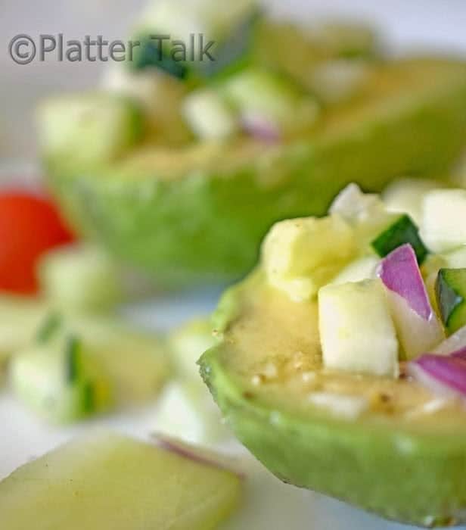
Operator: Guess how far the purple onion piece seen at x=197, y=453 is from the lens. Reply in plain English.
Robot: 245 mm, roughly.
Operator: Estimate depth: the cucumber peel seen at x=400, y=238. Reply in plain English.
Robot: About 231 mm.
